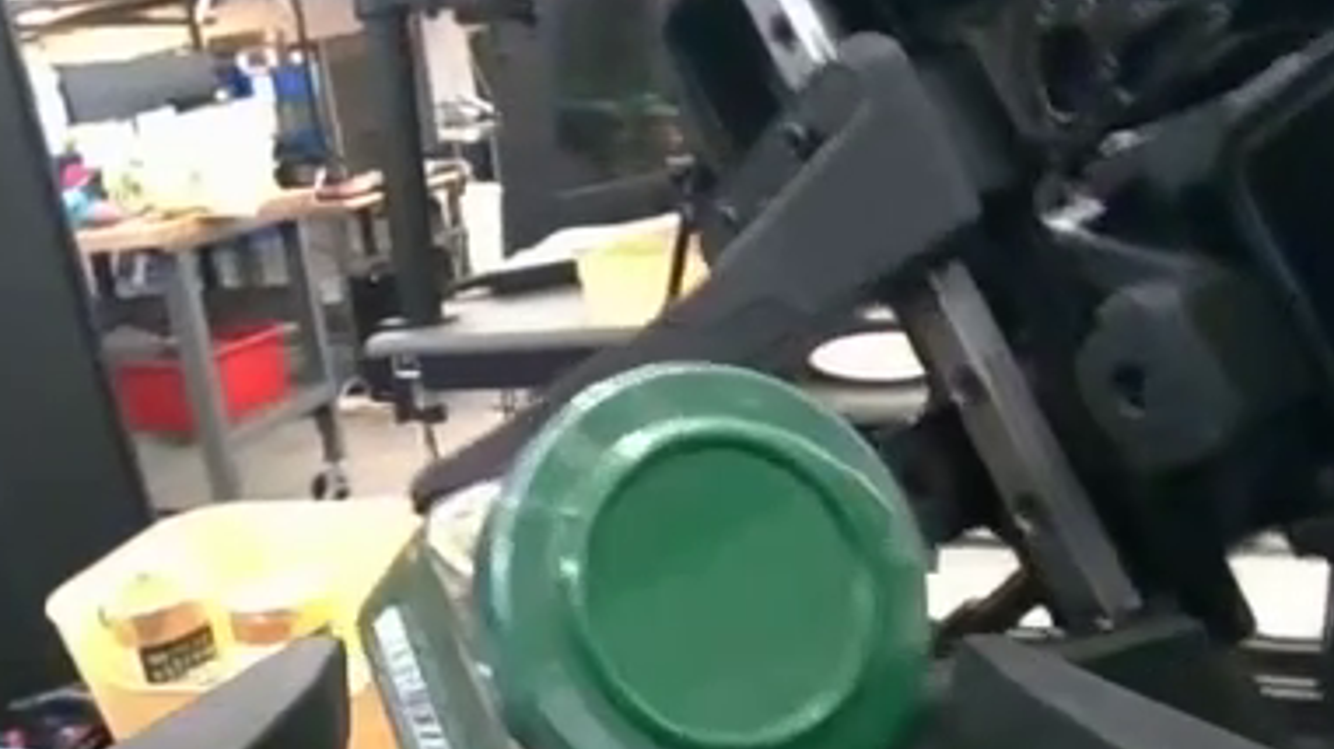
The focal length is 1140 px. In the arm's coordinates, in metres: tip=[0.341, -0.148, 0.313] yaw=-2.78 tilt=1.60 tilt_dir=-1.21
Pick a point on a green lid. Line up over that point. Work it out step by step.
Green lid: pixel (702, 547)
Spot straight below the gripper: (657, 681)
Offset right in the picture ≈ 0.005 m
Offset up in the picture ≈ 0.005 m
Picture right, in the arm's axes = (cos(yaw), sin(yaw)) = (cos(-2.78), sin(-2.78)) = (-0.935, -0.354)
Picture up, in the arm's axes = (-sin(yaw), cos(yaw)) = (0.354, -0.935)
Move = offset right × picture right + offset up × picture up = 0.005 × (-0.935, -0.354) + 0.005 × (0.354, -0.935) = (-0.003, -0.006) m
Target = tip + move = (0.341, -0.148) + (-0.003, -0.006) = (0.338, -0.154) m
Length of the move = √((-0.003)² + (-0.006)²) = 0.007 m
Lined up already (within 0.02 m)? 0.007 < 0.02, so yes
